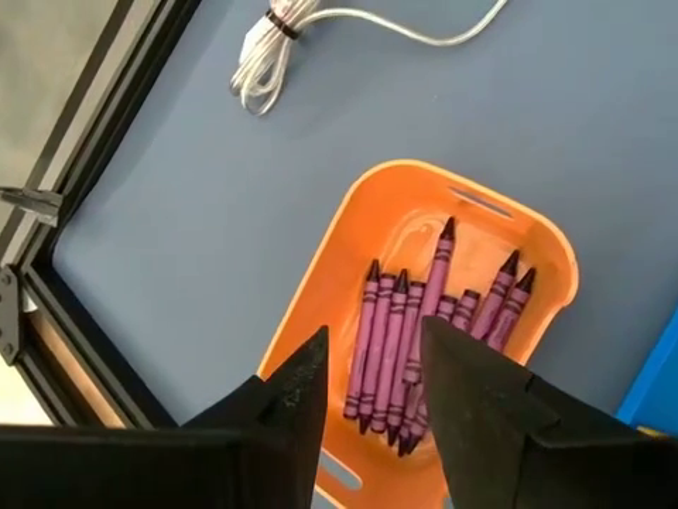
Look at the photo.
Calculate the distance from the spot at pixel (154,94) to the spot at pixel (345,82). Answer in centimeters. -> around 15.4 cm
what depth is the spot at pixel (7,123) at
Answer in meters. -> around 1.606 m
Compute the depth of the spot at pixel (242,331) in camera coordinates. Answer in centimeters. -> around 30.0 cm
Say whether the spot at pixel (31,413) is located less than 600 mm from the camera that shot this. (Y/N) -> Y
